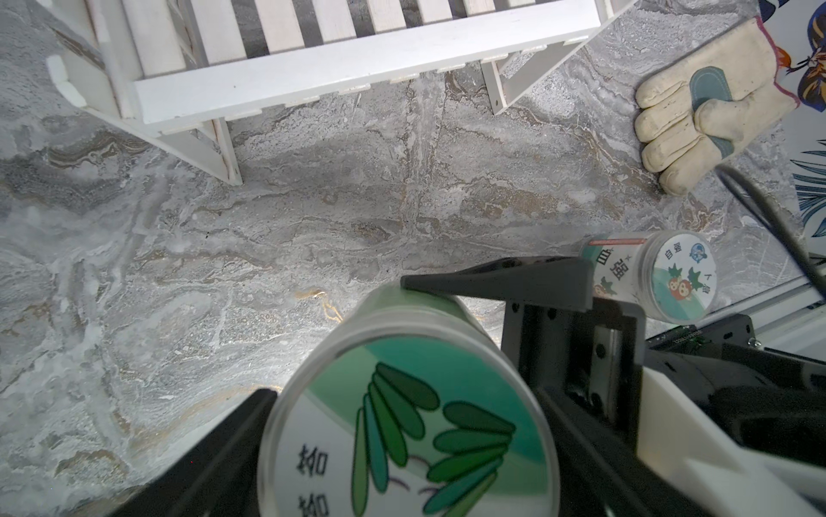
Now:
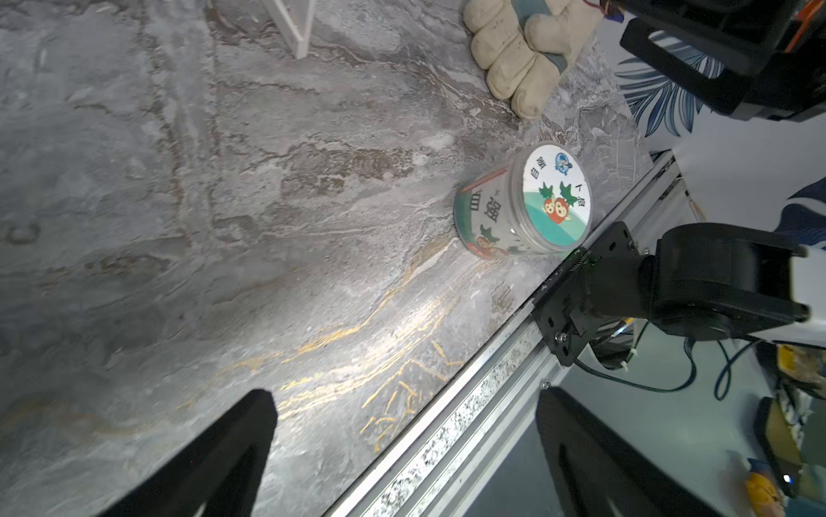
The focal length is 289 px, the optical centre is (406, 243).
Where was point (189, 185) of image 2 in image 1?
[410, 190]
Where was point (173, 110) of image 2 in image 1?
[413, 140]
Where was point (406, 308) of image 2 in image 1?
hidden
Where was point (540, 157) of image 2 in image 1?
[677, 242]
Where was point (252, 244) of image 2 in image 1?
[435, 238]
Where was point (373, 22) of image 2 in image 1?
[556, 91]
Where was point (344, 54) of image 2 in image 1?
[527, 114]
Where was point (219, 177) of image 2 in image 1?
[427, 189]
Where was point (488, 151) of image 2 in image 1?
[624, 214]
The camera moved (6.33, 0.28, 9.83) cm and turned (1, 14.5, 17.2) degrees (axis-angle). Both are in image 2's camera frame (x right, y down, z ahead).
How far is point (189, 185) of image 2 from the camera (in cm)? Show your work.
Same point in image 1: (410, 190)
Lens distortion: small
With the camera's turn undone = (410, 190) rotated by (-1, -14.5, -17.2) degrees = (321, 206)
Disparity in x = 321 - 189 = 132 px
Pixels from centre = 321 - 406 = -85 px
Depth = (focal length * move right - pixels from centre * move ahead) / disparity = (289 * 6.33 - (-85) * 9.83) / 132 = (1829.37 - (-835.55)) / 132 = 2664.92 / 132 = 20.2 cm
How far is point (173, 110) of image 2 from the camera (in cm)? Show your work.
Same point in image 1: (413, 140)
Lens distortion: small, but non-square pixels can throw off triangulation
Depth ~ 20.1 cm
